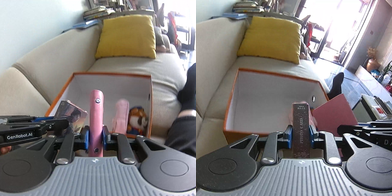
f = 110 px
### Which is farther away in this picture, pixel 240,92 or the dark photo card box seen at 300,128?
Of pixel 240,92 and the dark photo card box seen at 300,128, the one farther from the camera is pixel 240,92.

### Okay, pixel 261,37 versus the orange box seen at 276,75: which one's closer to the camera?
In this photo, of pixel 261,37 and the orange box seen at 276,75, the one closer to the camera is the orange box seen at 276,75.

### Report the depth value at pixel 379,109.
Measured from the camera, pixel 379,109 is 67.2 cm away.

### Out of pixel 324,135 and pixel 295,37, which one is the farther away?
For pixel 324,135 versus pixel 295,37, the deeper object is pixel 295,37.

